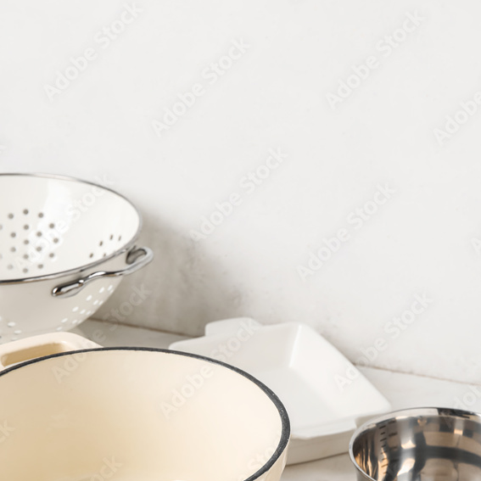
The z-distance from the camera to the colander handle at x=130, y=268 is 984 mm.
